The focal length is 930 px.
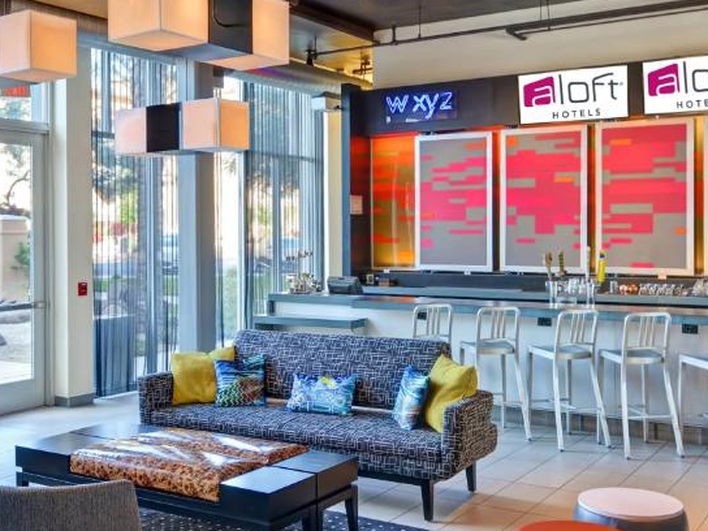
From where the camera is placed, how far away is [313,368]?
6459 millimetres

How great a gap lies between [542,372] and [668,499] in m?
3.76

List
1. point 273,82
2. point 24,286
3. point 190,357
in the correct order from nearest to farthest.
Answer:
point 190,357
point 24,286
point 273,82

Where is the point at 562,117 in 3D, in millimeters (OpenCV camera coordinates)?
(2176, -1559, 10054)

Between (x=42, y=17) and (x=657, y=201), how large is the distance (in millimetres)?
6970

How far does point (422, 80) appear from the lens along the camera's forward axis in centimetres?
1106

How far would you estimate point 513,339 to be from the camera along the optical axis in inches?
312

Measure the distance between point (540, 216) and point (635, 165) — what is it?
1.10 meters

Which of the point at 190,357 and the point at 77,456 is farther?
the point at 190,357

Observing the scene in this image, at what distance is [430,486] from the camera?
5340 mm

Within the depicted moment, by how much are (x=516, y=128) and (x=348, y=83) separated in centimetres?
209

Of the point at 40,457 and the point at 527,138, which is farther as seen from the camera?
the point at 527,138

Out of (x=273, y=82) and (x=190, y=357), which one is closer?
(x=190, y=357)

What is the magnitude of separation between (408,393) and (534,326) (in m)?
2.51

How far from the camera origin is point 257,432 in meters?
5.77

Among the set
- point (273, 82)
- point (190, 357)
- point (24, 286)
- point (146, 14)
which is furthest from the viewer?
point (273, 82)

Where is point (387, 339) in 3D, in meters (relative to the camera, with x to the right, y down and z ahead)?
(0.21, 0.49, 6.30)

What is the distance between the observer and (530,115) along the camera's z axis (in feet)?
33.6

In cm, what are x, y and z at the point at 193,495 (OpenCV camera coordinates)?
(-78, 111, 450)

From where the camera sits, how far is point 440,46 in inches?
430

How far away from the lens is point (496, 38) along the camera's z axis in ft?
34.7

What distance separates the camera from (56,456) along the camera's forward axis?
5.02 m

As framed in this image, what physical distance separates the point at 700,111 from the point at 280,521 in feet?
22.5
